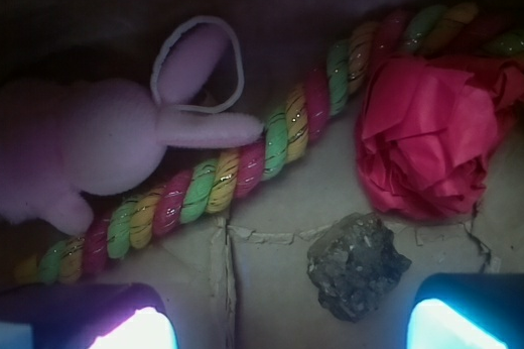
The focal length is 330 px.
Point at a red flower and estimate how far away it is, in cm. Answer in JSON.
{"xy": [436, 116], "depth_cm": 8.4}
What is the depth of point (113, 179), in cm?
10.2
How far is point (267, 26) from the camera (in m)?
0.119
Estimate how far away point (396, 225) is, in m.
0.135
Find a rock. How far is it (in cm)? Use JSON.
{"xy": [356, 265], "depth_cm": 11.4}
